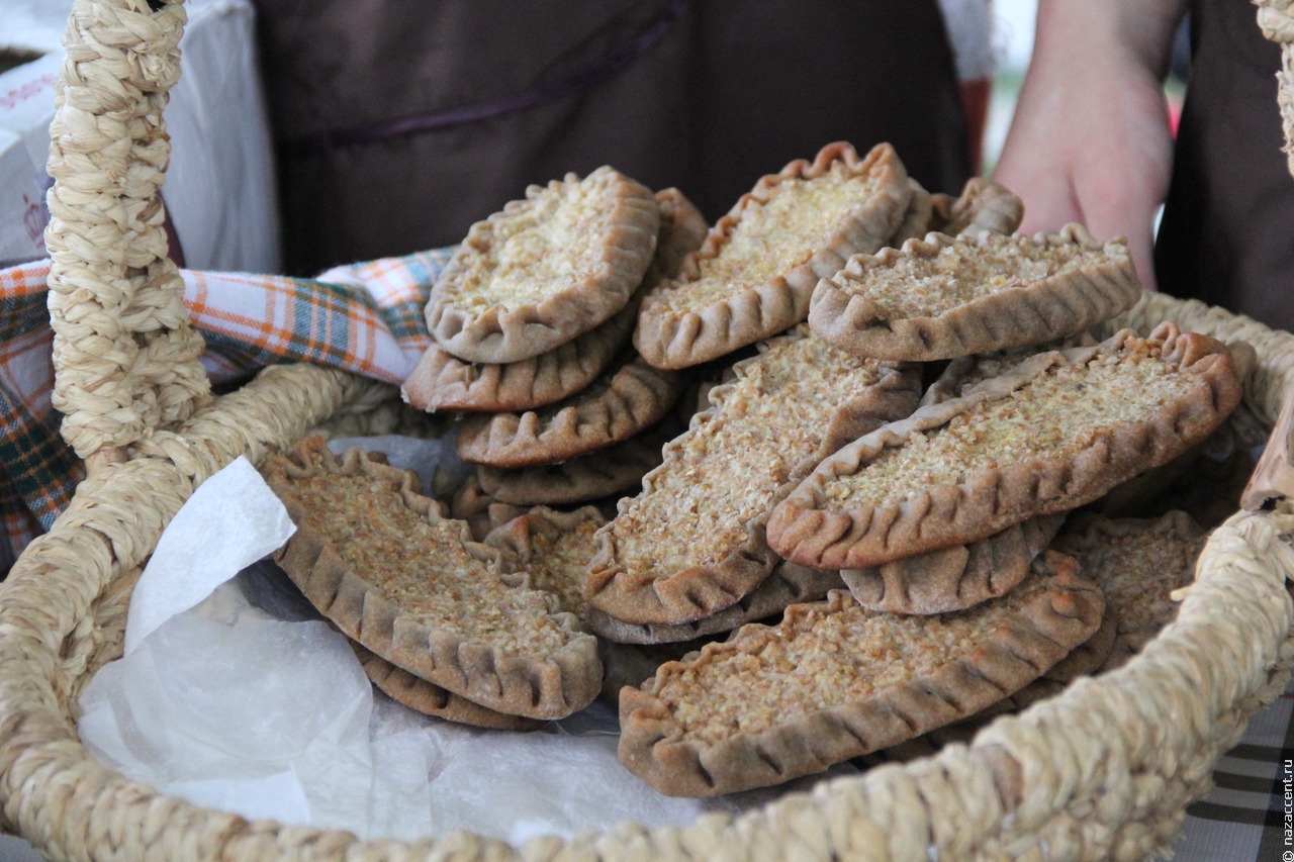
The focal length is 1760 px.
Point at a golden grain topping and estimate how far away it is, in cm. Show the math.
Position in the image: (822, 664)
Endpoints: (666, 703), (1047, 582)
Size in pixels = √((1047 - 666)² + (703 - 582)²) = 400 px
Real size ≈ 12.4 cm
Distance = focal length × real size / size in pixels = 1760 × 12.4 / 400 = 54.6 cm
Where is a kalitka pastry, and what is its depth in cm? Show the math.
Position in the image: (844, 682)
Endpoints: (623, 748), (1100, 608)
Size in pixels = √((1100 - 623)² + (748 - 608)²) = 497 px
Real size ≈ 15.2 cm
Distance = focal length × real size / size in pixels = 1760 × 15.2 / 497 = 53.8 cm
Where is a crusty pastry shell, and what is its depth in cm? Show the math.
Position in the image: (860, 717)
Endpoints: (624, 764), (1098, 624)
Size in pixels = √((1098 - 624)² + (764 - 624)²) = 494 px
Real size ≈ 14.7 cm
Distance = focal length × real size / size in pixels = 1760 × 14.7 / 494 = 52.4 cm
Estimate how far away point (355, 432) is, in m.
0.735
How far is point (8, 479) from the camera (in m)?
0.644
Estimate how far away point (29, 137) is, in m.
0.713
